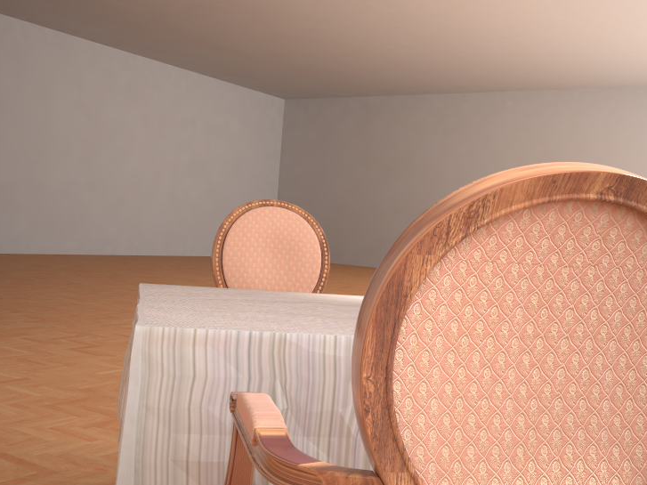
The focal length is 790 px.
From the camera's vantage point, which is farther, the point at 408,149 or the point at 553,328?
the point at 408,149

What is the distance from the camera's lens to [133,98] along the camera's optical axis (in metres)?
15.5

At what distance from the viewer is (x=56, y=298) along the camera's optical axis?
24.1ft

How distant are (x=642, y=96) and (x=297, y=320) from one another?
15523mm

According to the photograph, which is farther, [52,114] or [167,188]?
[167,188]

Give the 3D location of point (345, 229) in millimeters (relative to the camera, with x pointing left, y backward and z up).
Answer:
(-525, -18834, 320)

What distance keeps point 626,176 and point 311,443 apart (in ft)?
2.47

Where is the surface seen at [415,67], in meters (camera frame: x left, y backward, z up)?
(-1.73, -14.95, 3.32)

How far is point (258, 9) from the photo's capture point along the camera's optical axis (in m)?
11.6

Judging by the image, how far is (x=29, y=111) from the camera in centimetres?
1350

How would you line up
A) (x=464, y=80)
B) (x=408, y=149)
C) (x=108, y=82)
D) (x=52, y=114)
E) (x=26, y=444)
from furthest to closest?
(x=408, y=149) → (x=464, y=80) → (x=108, y=82) → (x=52, y=114) → (x=26, y=444)

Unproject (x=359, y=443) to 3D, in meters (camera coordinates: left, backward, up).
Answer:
(-0.06, -1.30, -0.33)

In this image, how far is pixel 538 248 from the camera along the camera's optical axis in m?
0.75

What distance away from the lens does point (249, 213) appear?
2.54 metres

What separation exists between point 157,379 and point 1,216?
1306cm

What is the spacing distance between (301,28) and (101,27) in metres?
3.57

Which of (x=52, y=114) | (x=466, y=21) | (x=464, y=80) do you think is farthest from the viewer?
(x=464, y=80)

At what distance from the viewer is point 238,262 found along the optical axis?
2489 mm

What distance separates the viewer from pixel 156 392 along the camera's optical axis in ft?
4.04

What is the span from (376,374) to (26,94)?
45.8 ft

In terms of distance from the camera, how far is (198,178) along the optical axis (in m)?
17.3

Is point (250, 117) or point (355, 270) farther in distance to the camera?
point (250, 117)

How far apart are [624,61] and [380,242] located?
688cm
